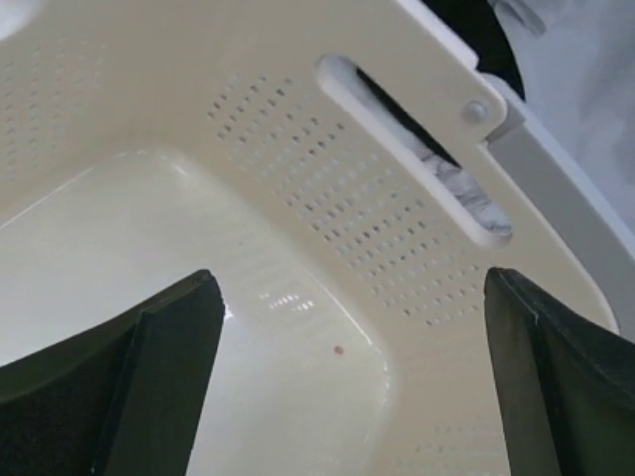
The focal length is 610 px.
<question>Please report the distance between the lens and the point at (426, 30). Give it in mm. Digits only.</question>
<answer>217</answer>
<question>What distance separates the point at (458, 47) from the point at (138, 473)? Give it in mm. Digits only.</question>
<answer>180</answer>
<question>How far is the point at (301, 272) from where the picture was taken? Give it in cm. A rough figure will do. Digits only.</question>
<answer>38</answer>
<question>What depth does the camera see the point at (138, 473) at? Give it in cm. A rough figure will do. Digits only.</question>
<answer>10</answer>
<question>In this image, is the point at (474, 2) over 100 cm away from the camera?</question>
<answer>No.</answer>
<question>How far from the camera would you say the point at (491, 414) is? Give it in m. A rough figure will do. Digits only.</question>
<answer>0.30</answer>
